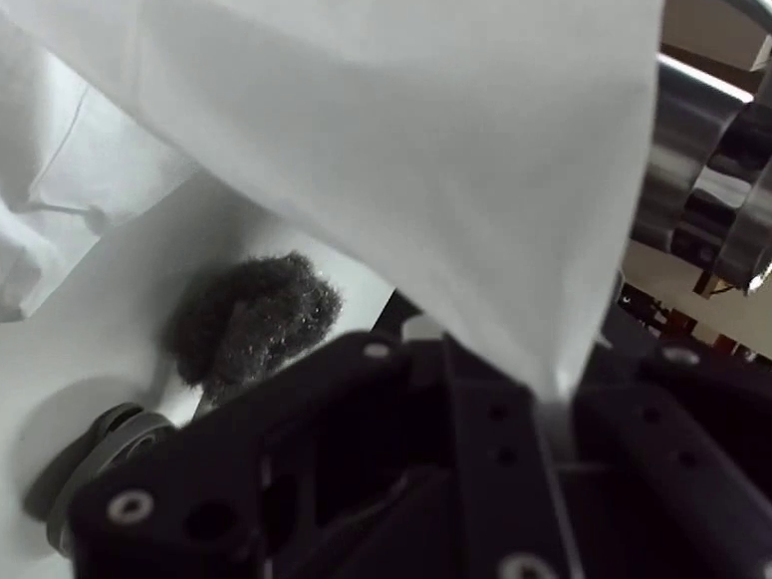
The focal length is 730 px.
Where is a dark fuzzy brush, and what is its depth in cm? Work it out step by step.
Position in the image: (261, 316)
Endpoints: (178, 368), (317, 278)
Size in pixels = √((317 - 178)² + (368 - 278)²) = 166 px
Real size ≈ 9.4 cm
Depth = focal length × real size / size in pixels = 730 × 9.4 / 166 = 41.3 cm
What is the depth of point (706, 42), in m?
2.400
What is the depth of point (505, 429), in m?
0.095
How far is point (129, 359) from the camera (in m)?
0.387
